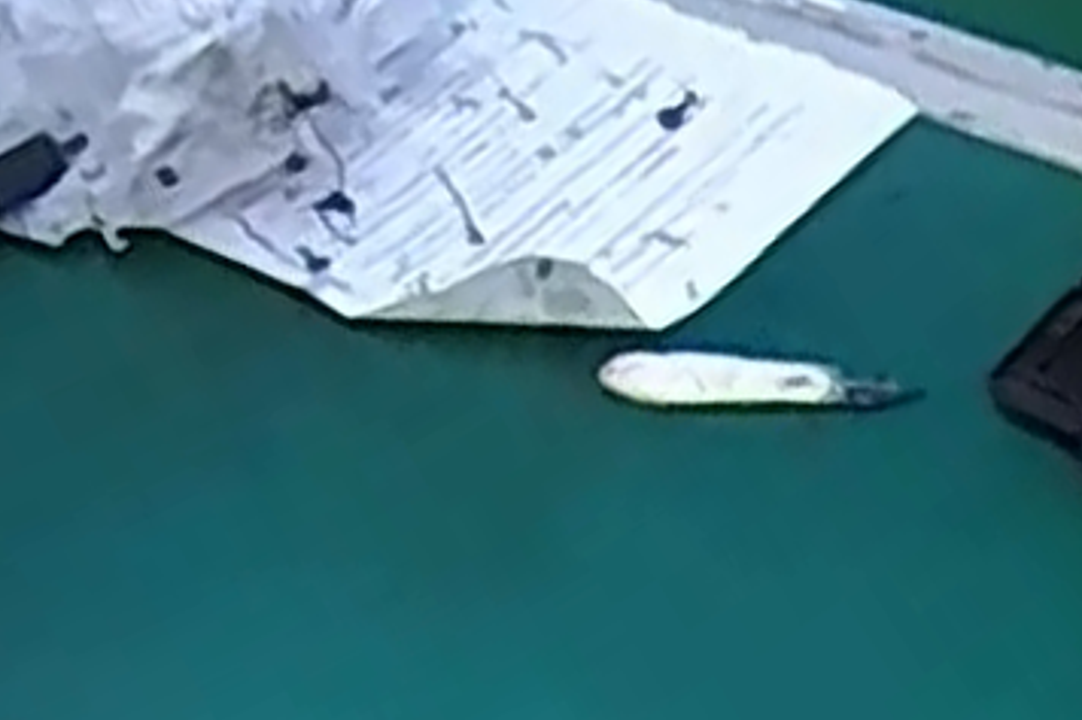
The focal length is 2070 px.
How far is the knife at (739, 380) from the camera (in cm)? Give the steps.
Edge pixels: (599, 386), (913, 390)
True span across the line of sight ≈ 8.0 cm
Span in pixels = √((913 − 599)² + (390 − 386)²) = 314 px
Depth = focal length × true span ÷ span in pixels = 2070 × 8.0 ÷ 314 = 52.7 cm
